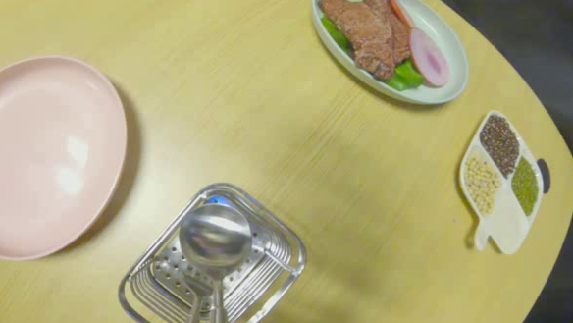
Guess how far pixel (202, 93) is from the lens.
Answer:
0.307 m
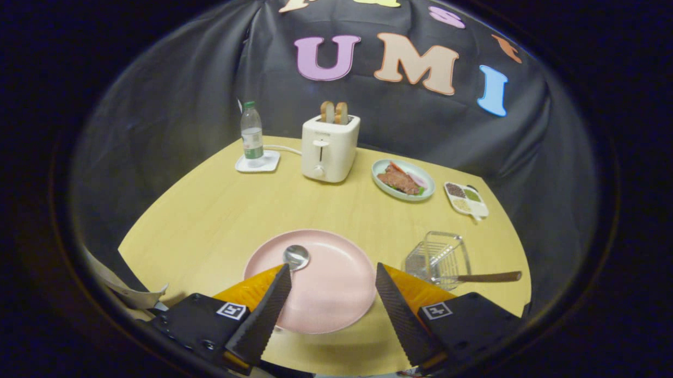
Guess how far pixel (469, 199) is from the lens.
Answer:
0.474 m
